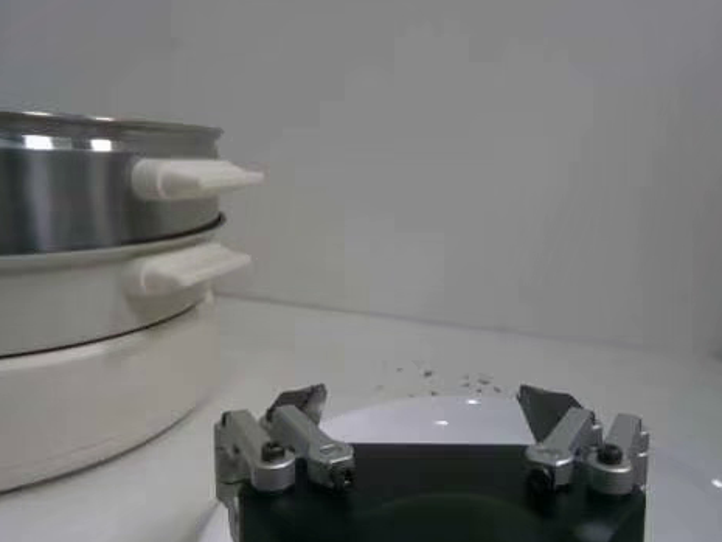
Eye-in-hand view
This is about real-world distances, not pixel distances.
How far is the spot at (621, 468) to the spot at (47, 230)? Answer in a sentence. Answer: I'd say 29.6 cm.
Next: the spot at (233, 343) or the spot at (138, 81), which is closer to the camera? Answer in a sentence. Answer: It looks like the spot at (233, 343) is nearer.
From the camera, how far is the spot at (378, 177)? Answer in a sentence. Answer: That's 62.2 cm.
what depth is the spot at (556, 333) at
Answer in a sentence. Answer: It's 59.6 cm away.
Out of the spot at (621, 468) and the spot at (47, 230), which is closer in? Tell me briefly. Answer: the spot at (621, 468)
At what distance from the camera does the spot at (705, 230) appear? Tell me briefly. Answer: Depth: 52.4 cm.
